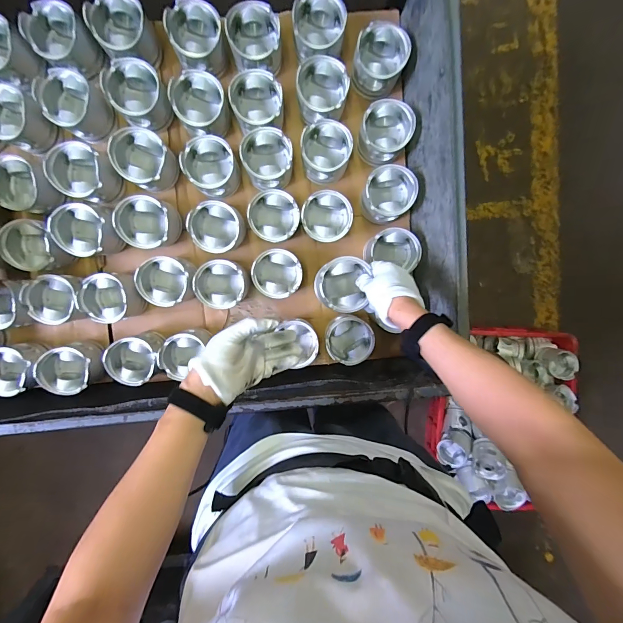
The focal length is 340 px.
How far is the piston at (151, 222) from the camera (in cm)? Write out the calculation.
Endpoints: (112, 221), (182, 221)
True span ≈ 13.1 cm
Span in the image = 182 − 112 = 70 px
Depth = focal length × true span ÷ span in the image = 340 × 13.1 ÷ 70 = 63.6 cm
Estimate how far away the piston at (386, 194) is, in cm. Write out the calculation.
Endpoints: (388, 164), (388, 222)
True span ≈ 11.5 cm
Span in the image = 222 − 164 = 58 px
Depth = focal length × true span ÷ span in the image = 340 × 11.5 ÷ 58 = 67.4 cm
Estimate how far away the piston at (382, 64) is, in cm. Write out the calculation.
Endpoints: (378, 20), (378, 98)
True span ≈ 14.6 cm
Span in the image = 98 − 20 = 78 px
Depth = focal length × true span ÷ span in the image = 340 × 14.6 ÷ 78 = 63.6 cm
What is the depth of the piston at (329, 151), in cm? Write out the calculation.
Endpoints: (326, 119), (326, 184)
True span ≈ 12.8 cm
Span in the image = 184 − 119 = 65 px
Depth = focal length × true span ÷ span in the image = 340 × 12.8 ÷ 65 = 67.0 cm
